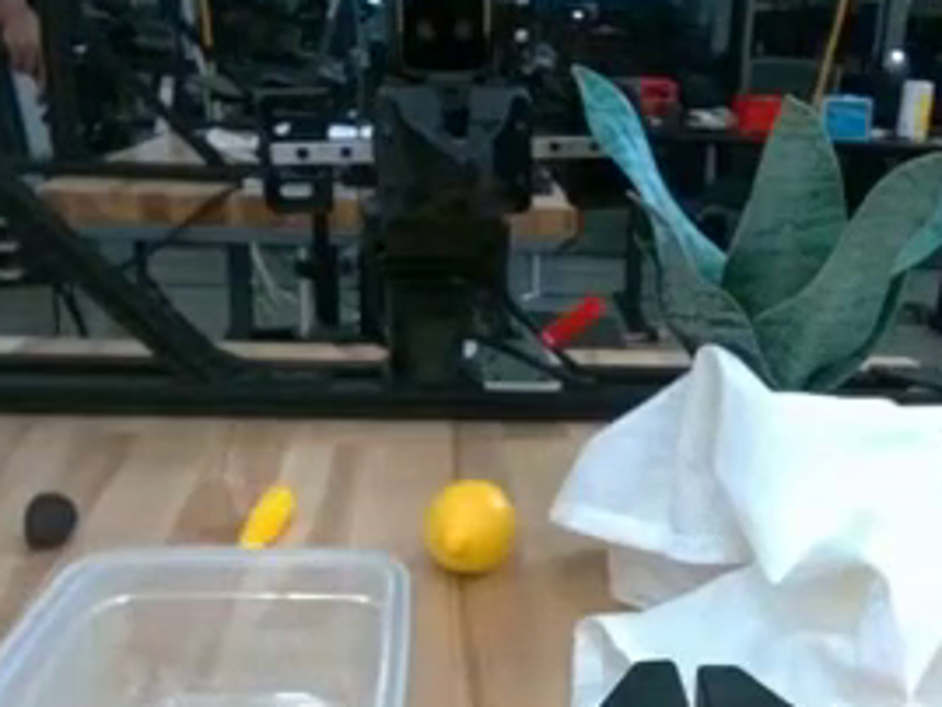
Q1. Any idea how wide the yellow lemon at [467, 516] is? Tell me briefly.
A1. Just about 4 centimetres.

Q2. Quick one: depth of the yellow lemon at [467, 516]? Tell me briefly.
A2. 51 centimetres from the camera.

